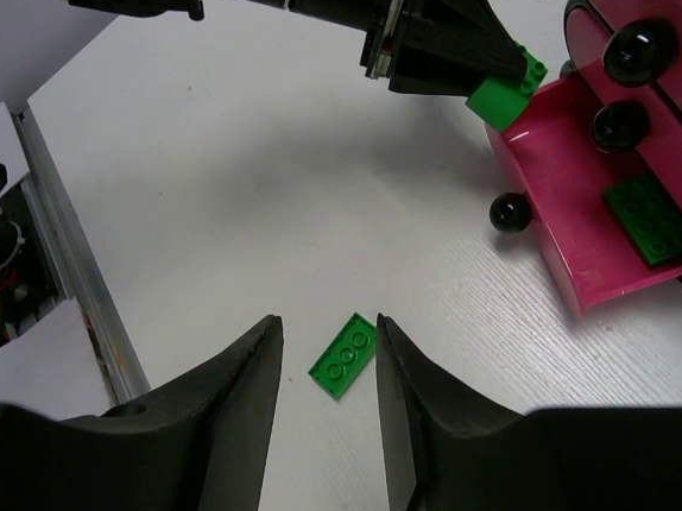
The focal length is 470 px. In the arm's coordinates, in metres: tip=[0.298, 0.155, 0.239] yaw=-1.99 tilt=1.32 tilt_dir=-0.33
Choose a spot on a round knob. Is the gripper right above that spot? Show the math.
Round knob: at (621, 122)
Going straight down, the gripper lands at: (438, 414)
Gap right in the image ~ 0.134 m
Gap up in the image ~ 0.144 m
Image right, in the arm's axes = (cos(yaw), sin(yaw)) = (cos(-1.99), sin(-1.99)) = (-0.407, -0.913)
Image up, in the arm's axes = (-sin(yaw), cos(yaw)) = (0.913, -0.407)
Move = gap right * image right + gap up * image up = 0.134 * (-0.407, -0.913) + 0.144 * (0.913, -0.407) = (0.077, -0.181) m
New position = tip + move = (0.298, 0.155) + (0.077, -0.181) = (0.375, -0.026) m
Length of the move = sqrt(0.077**2 + (-0.181)**2) = 0.197 m
Lined up (within 0.02 m)? 0.197 >= 0.02, so no
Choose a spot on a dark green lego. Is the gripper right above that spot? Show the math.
Dark green lego: at (349, 352)
Going straight down, the gripper lands at: (438, 414)
Gap right in the image ~ -0.067 m
Gap up in the image ~ 0.050 m
Image right, in the arm's axes = (cos(yaw), sin(yaw)) = (cos(-1.99), sin(-1.99)) = (-0.407, -0.913)
Image up, in the arm's axes = (-sin(yaw), cos(yaw)) = (0.913, -0.407)
Move = gap right * image right + gap up * image up = -0.067 * (-0.407, -0.913) + 0.050 * (0.913, -0.407) = (0.073, 0.041) m
New position = tip + move = (0.298, 0.155) + (0.073, 0.041) = (0.371, 0.196) m
Length of the move = sqrt(0.073**2 + 0.041**2) = 0.084 m
Lined up (within 0.02 m)? 0.084 >= 0.02, so no
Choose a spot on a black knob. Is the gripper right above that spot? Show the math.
Black knob: at (642, 49)
Going straight down, the gripper lands at: (438, 414)
Gap right in the image ~ 0.132 m
Gap up in the image ~ 0.141 m
Image right, in the arm's axes = (cos(yaw), sin(yaw)) = (cos(-1.99), sin(-1.99)) = (-0.407, -0.913)
Image up, in the arm's axes = (-sin(yaw), cos(yaw)) = (0.913, -0.407)
Move = gap right * image right + gap up * image up = 0.132 * (-0.407, -0.913) + 0.141 * (0.913, -0.407) = (0.075, -0.178) m
New position = tip + move = (0.298, 0.155) + (0.075, -0.178) = (0.373, -0.023) m
Length of the move = sqrt(0.075**2 + (-0.178)**2) = 0.193 m
Lined up (within 0.02 m)? 0.193 >= 0.02, so no
